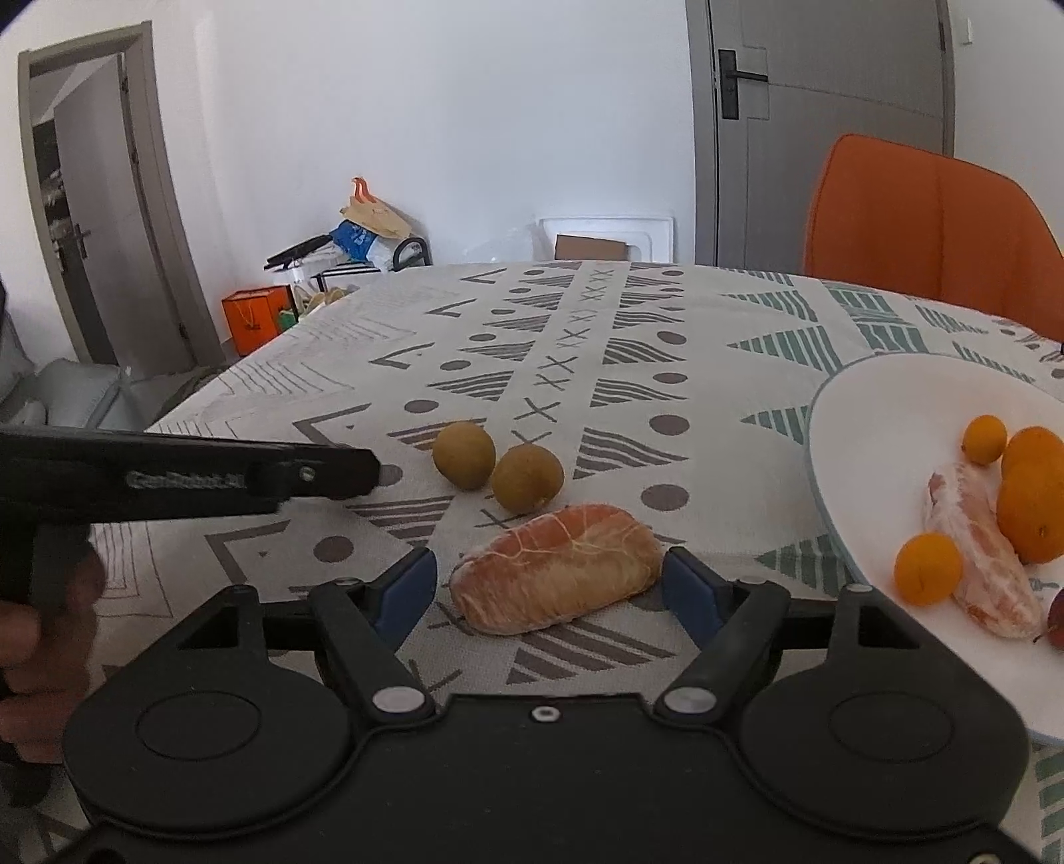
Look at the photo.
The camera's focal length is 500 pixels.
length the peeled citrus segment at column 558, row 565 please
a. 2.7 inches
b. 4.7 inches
a
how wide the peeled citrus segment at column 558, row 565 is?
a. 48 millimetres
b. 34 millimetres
b
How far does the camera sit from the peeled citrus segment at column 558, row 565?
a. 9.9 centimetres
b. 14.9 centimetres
b
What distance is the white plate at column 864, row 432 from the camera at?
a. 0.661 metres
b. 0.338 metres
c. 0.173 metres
c
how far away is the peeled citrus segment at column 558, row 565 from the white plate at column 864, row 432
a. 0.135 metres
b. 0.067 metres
a
